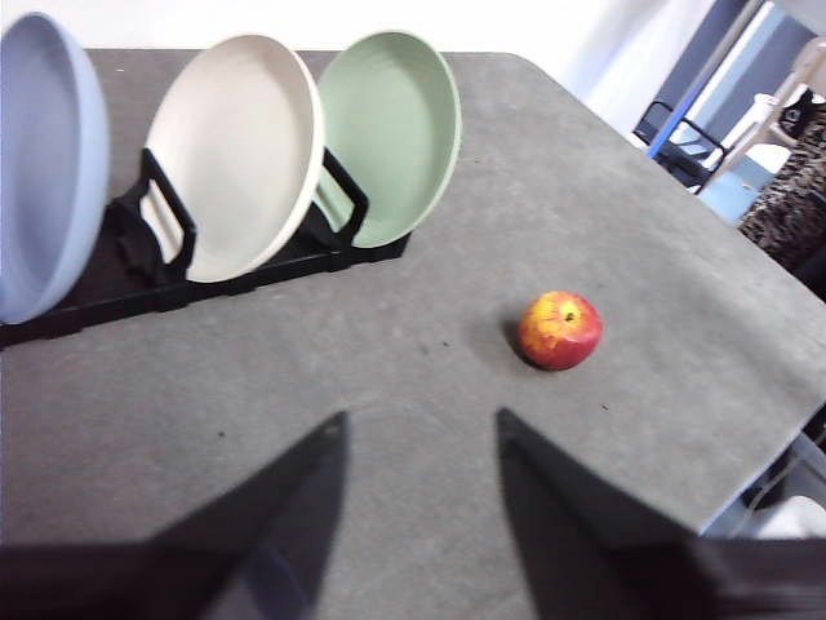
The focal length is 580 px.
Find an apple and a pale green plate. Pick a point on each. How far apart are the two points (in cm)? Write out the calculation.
Apple: pixel (560, 326), depth ≈ 53.6 cm
Pale green plate: pixel (389, 89), depth ≈ 56.7 cm
Gap in the image plane ≈ 27.7 cm
Depth gap = 56.7 − 53.6 = 3.1 cm
Distance = √(gap in the image plane² + depth gap²) = √(27.7² + 3.1²) = 27.9 cm
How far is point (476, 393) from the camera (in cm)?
52.6
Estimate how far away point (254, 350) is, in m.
0.48
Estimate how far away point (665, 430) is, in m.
0.57
